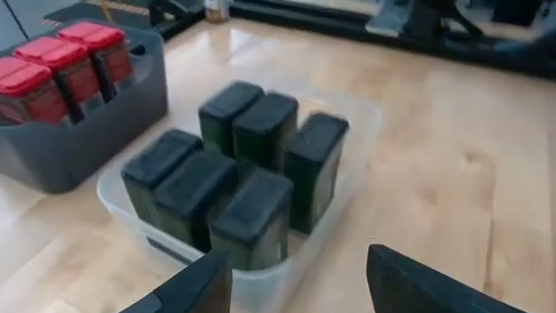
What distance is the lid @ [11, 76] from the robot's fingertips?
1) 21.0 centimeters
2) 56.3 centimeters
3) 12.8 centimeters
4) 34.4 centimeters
4)
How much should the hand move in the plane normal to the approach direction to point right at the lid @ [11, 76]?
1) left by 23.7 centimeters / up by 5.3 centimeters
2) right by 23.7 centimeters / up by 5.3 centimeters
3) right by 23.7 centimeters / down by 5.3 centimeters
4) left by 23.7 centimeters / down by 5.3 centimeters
1)
